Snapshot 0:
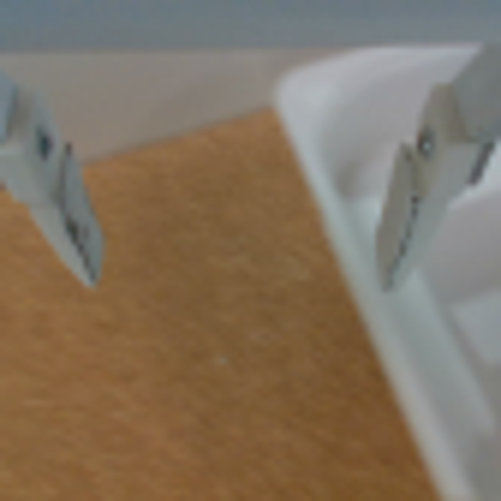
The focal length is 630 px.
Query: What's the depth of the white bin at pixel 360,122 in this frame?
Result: 48.4 centimeters
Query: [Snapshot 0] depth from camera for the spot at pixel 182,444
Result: 42.5 centimeters
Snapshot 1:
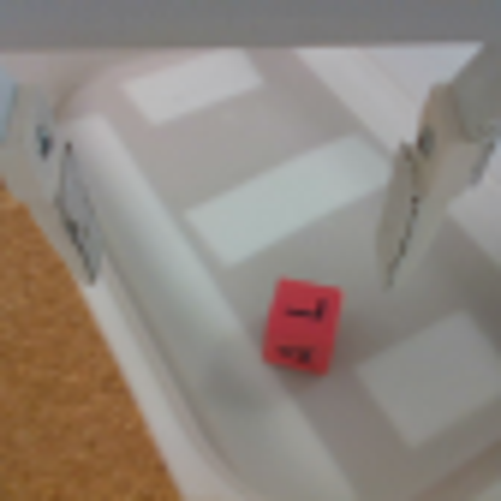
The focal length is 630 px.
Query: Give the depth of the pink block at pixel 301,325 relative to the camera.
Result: 31.7 centimeters
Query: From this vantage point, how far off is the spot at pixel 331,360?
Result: 34.3 centimeters
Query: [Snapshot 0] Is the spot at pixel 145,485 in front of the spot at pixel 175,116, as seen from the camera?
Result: yes
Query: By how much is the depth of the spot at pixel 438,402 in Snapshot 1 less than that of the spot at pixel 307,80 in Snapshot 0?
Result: 10.7 centimeters
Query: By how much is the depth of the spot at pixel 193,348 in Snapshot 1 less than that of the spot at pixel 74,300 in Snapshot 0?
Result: 12.4 centimeters
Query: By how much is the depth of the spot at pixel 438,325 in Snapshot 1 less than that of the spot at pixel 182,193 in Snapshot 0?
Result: 15.0 centimeters
